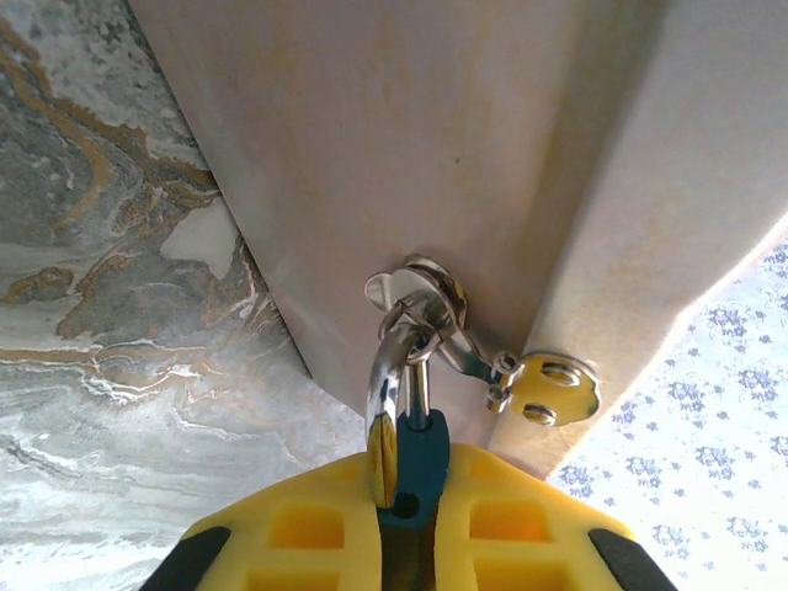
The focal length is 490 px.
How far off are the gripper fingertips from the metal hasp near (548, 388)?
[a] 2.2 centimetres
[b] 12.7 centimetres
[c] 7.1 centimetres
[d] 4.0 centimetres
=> [d]
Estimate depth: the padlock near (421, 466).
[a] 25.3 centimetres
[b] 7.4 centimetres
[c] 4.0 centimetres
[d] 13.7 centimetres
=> [b]
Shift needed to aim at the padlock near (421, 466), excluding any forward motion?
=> right: 0.2 centimetres; up: 1.6 centimetres
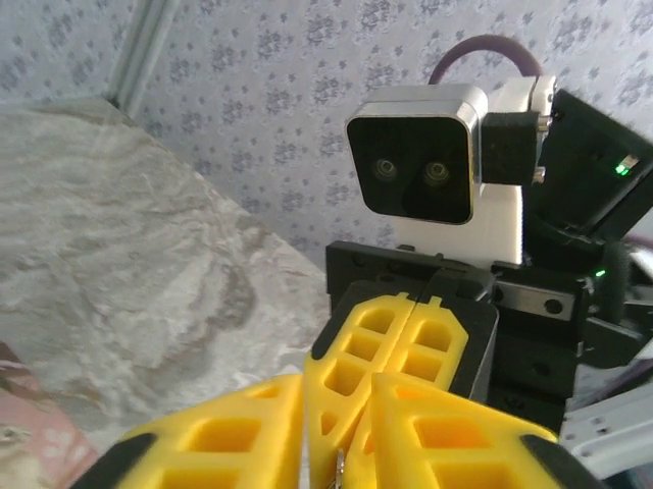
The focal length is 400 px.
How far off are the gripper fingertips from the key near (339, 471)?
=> 2.3 centimetres
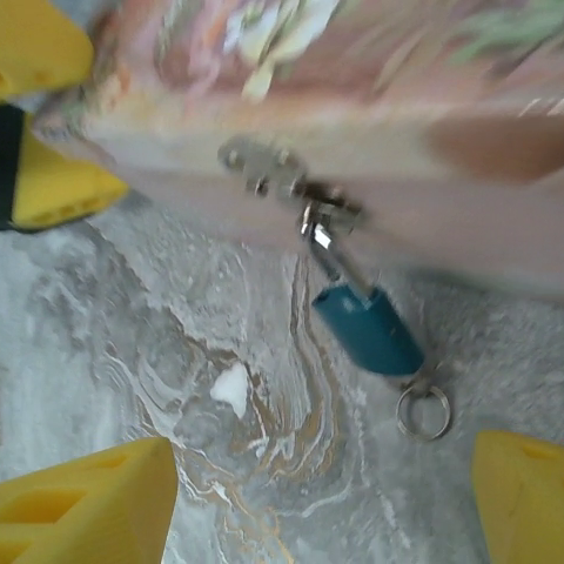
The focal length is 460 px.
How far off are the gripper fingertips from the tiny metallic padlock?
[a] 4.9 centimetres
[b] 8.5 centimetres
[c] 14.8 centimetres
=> [a]
